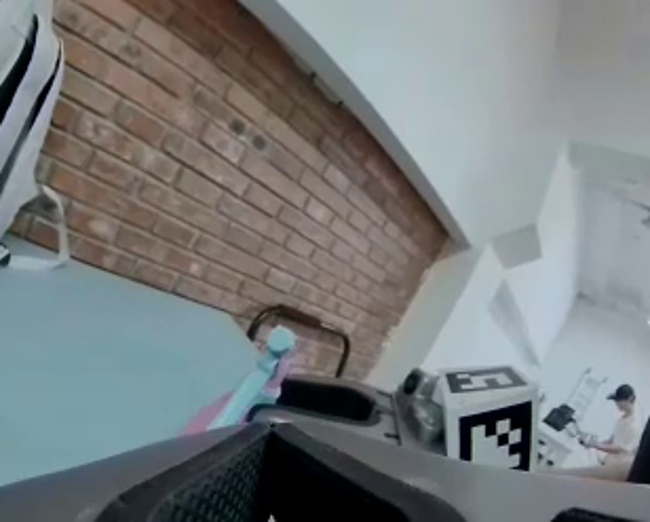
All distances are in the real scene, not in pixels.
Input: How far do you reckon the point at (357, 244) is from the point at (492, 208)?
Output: ~0.733 meters
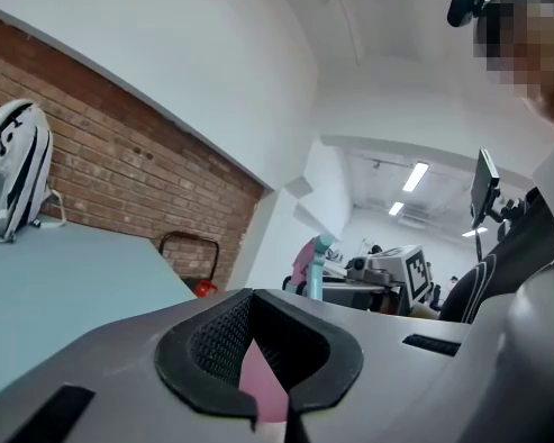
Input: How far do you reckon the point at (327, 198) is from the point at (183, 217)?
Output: ~2.573 meters
